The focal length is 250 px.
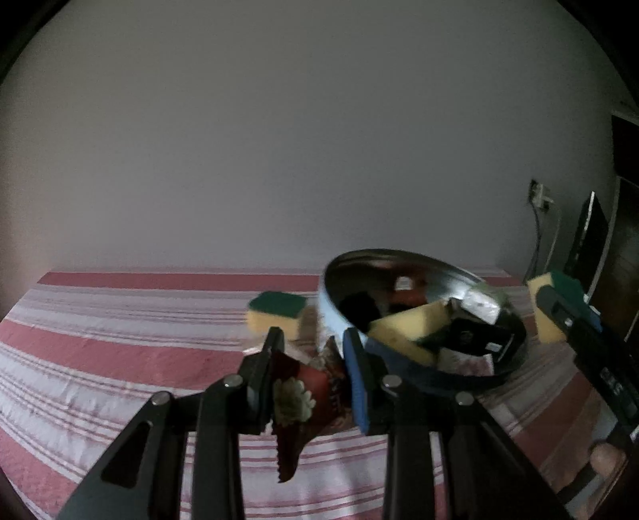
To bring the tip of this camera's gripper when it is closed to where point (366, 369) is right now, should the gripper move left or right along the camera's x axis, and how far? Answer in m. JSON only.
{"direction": "right", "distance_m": 0.020}

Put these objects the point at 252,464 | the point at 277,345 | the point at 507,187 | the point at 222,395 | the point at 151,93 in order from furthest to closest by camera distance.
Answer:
the point at 507,187 → the point at 151,93 → the point at 252,464 → the point at 277,345 → the point at 222,395

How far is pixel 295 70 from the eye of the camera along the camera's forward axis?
0.866 ft

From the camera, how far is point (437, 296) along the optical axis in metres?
0.33

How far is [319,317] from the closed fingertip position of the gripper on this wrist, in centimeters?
10.6

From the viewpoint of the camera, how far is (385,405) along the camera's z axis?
7.3 cm

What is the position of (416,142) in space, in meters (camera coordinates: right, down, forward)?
(0.175, -0.224, 0.352)

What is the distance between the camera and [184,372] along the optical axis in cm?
18.8

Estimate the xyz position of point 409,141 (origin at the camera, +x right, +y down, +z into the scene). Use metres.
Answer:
(0.161, -0.223, 0.349)

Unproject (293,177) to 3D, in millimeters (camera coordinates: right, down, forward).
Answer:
(-30, -143, 347)

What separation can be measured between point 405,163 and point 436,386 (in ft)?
1.17

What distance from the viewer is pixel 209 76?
9.56 inches

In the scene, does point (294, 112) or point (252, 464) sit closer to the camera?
point (252, 464)

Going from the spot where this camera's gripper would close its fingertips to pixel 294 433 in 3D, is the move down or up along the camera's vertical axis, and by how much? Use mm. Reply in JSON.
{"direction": "down", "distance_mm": 24}

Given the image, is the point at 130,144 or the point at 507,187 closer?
the point at 130,144

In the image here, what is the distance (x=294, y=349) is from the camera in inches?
8.45

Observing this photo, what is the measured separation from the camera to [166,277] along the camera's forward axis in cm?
32.3

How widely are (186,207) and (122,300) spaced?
166 millimetres

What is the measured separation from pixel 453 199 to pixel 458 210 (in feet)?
0.10

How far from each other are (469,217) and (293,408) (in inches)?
20.99

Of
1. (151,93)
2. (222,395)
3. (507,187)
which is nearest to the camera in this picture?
(222,395)

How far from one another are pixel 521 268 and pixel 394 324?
738 mm

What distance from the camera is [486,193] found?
0.43m

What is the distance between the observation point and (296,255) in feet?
1.33

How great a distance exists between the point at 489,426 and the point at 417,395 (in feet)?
0.09

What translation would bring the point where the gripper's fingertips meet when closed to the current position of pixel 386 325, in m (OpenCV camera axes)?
(0.058, 0.006, 0.056)
